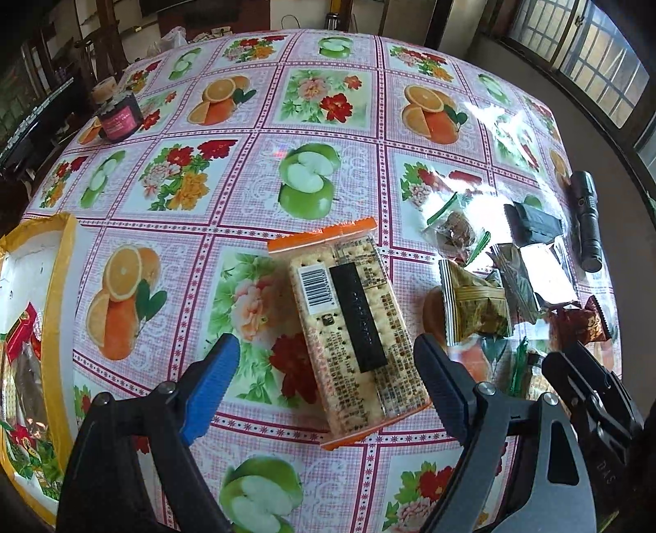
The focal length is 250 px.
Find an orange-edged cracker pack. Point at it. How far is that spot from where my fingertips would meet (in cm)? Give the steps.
Where the fingertips would meet: at (325, 336), depth ≈ 13.1 cm
Orange-edged cracker pack: at (370, 383), depth ≈ 11.5 cm
Ahead = object depth - fingertip depth = 11.5 - 13.1 = -1.6 cm
Right of the fingertips ≈ 2.2 cm
Down from the fingertips ≈ 2.1 cm
Total distance = sqrt(ahead^2 + right^2 + down^2) = sqrt((-1.6)^2 + 2.2^2 + 2.1^2) = 3.4 cm
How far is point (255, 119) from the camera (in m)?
0.217
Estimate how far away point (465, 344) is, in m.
0.145
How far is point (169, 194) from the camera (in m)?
0.176
